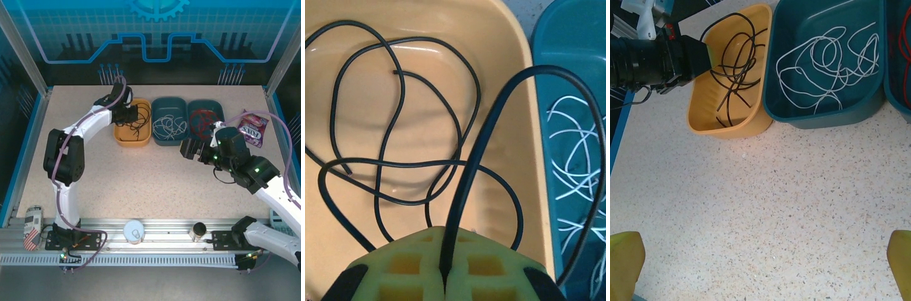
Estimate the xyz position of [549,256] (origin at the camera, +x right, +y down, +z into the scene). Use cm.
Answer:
(5.4, 6.1, 14.3)

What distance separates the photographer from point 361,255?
0.17 meters

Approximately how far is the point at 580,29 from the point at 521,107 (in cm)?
10.7

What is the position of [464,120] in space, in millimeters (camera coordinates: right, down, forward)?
(7, -24, 199)

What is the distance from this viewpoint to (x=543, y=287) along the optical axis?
56 mm

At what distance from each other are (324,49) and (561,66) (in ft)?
0.67

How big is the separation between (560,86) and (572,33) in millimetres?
46

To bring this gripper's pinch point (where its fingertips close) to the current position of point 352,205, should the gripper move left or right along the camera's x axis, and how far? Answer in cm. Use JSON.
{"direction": "left", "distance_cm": 6.9}

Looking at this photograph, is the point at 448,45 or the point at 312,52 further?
the point at 448,45

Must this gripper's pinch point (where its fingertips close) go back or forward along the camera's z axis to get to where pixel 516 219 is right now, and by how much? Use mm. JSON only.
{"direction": "forward", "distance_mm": 71}

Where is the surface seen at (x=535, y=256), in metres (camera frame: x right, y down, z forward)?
(0.048, 0.064, 0.149)

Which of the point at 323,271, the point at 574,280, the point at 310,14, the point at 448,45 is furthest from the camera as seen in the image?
the point at 574,280

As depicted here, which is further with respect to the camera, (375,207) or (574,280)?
(574,280)

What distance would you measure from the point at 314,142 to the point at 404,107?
0.07 m

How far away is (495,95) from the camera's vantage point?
6.97 inches

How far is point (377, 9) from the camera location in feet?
0.49

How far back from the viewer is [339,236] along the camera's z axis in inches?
6.42

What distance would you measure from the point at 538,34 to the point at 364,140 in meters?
0.14

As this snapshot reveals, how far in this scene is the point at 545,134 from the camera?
0.490 feet

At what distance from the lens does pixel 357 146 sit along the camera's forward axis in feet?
0.56

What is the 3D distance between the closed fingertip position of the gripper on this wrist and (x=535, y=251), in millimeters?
81

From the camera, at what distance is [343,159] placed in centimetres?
16.4

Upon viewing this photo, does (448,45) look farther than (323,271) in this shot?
Yes

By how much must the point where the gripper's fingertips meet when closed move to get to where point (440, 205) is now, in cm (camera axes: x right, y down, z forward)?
(-0.7, 0.9, 9.5)

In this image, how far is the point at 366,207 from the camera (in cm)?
17.1

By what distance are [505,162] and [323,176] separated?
0.13 m

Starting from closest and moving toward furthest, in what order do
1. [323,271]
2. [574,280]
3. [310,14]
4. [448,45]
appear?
[310,14] < [323,271] < [448,45] < [574,280]
